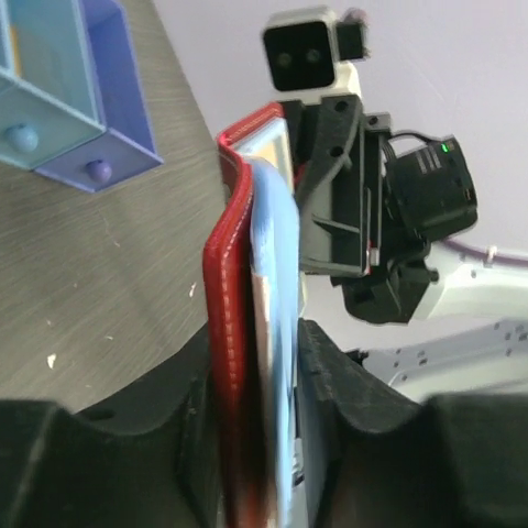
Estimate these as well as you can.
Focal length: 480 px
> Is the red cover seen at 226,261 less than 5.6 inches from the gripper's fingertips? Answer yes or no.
yes
